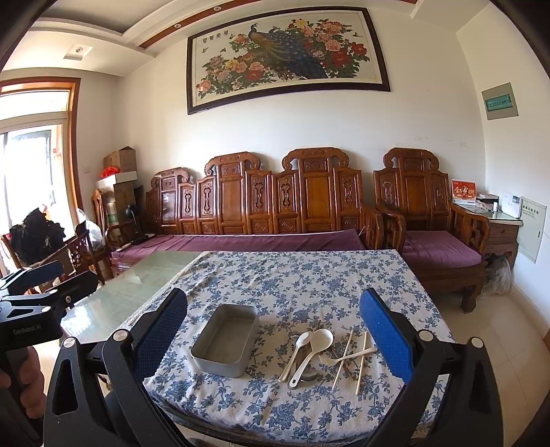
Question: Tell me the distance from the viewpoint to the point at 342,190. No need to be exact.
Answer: 1522 mm.

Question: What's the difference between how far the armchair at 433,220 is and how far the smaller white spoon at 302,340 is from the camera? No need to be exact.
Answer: 892 mm.

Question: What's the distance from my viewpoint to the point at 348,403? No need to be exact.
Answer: 285 mm.

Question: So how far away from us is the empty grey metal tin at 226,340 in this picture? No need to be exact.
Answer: 492 mm.

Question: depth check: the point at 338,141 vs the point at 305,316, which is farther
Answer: The point at 338,141.

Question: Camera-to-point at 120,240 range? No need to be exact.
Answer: 1635 mm.

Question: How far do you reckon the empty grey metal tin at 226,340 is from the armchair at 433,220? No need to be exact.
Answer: 1664 mm.

